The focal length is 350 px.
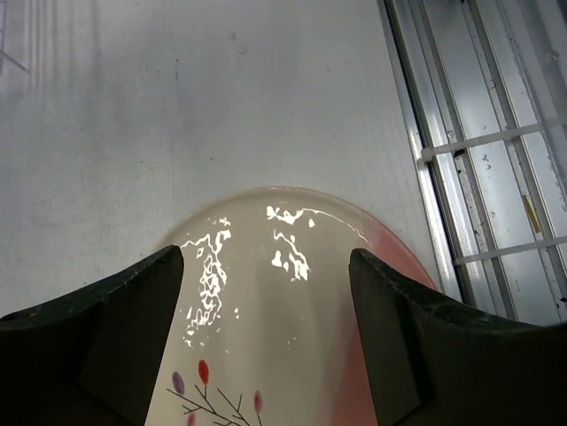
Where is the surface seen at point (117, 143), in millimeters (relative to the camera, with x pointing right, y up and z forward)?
(-127, 58, 276)

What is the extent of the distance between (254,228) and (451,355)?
17.2 cm

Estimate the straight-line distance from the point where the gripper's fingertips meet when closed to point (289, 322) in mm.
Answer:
79

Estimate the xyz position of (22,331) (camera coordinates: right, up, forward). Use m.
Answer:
(-0.043, -0.020, 0.058)

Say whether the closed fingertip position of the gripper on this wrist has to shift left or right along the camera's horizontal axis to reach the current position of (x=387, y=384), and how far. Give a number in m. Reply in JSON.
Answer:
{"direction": "right", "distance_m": 0.037}

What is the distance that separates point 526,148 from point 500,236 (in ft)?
0.179

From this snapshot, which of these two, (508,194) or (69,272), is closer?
(508,194)

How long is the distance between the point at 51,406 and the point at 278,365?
15.6cm

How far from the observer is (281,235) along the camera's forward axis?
22.1 centimetres

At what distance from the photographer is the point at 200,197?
25.0 centimetres

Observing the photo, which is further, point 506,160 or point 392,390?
point 506,160

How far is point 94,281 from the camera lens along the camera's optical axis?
261 millimetres

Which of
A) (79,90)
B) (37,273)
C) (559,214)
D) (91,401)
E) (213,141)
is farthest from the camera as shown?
(79,90)

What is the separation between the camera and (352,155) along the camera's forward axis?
0.226 meters

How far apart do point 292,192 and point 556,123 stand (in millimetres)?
159

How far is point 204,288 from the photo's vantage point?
0.755ft

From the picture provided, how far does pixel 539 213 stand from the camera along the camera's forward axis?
19.4cm

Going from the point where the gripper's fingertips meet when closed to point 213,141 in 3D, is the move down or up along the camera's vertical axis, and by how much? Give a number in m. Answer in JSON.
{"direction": "up", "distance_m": 0.071}

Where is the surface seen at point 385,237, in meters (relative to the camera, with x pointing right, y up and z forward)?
(0.063, -0.012, 0.201)

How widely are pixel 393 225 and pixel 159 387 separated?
18.2 cm

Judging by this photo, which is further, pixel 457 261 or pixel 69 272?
pixel 69 272

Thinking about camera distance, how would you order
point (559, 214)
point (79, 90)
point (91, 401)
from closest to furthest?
point (91, 401) → point (559, 214) → point (79, 90)

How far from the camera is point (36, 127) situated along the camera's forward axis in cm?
30.1

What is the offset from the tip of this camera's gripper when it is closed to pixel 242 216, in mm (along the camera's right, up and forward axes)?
(-17, 16, 81)

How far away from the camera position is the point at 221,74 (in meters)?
0.261

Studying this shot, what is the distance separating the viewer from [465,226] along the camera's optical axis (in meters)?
0.202

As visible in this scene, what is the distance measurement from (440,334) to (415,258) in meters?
0.138
